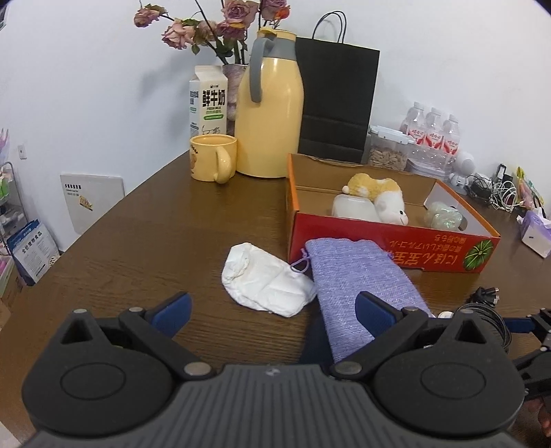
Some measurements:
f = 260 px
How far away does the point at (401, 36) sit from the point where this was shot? about 50.2 cm
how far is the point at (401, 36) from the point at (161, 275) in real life about 80.1 cm
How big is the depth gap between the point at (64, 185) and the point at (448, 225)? about 53.9 cm
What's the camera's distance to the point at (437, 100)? about 57.8 cm
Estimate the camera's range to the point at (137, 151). about 79.4 cm
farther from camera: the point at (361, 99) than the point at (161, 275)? yes
